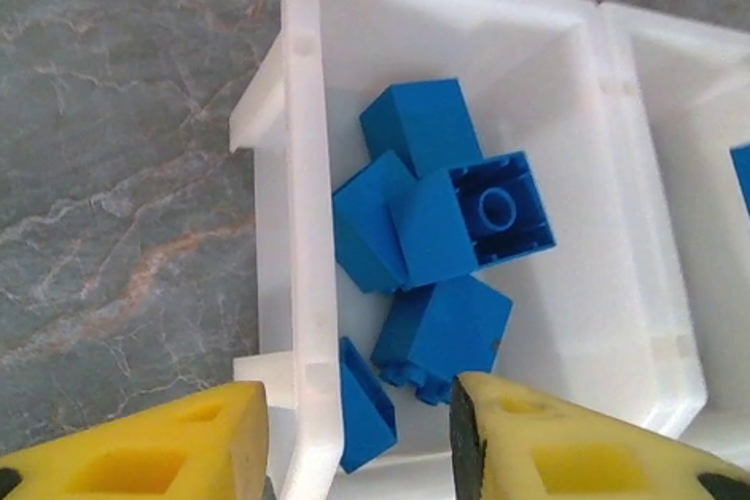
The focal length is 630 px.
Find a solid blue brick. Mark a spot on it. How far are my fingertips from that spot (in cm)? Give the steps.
Where the fingertips would meet: at (356, 408), depth ~ 9.4 cm
Solid blue brick: at (417, 120), depth ~ 23.6 cm
Forward = object depth - fingertip depth = 23.6 - 9.4 = 14.2 cm
Right of the fingertips ~ 2.5 cm
Down from the fingertips ~ -5.6 cm
Total distance = sqrt(forward**2 + right**2 + down**2) = sqrt(14.2**2 + 2.5**2 + (-5.6)**2) = 15.5 cm
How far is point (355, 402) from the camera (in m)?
0.20
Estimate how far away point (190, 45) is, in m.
0.25
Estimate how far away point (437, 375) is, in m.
0.21
